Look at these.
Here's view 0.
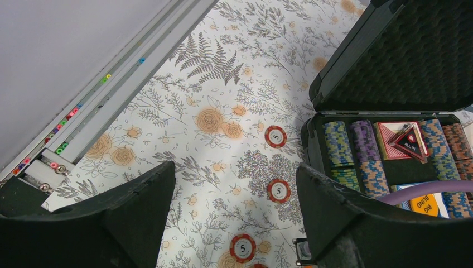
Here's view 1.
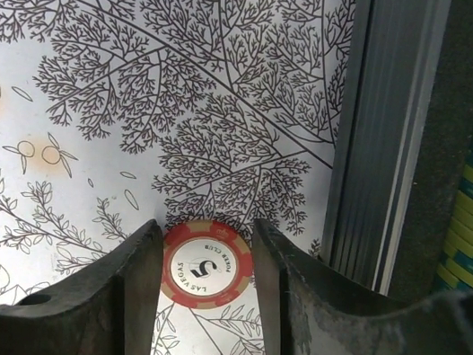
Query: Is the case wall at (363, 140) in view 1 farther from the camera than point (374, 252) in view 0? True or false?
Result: True
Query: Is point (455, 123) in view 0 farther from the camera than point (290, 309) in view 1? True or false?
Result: True
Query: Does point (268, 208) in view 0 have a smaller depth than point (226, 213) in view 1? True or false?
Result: False
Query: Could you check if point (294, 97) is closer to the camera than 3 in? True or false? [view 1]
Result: False
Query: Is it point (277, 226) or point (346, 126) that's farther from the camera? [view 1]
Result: Point (277, 226)
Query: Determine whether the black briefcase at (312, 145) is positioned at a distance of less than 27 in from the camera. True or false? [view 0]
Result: True
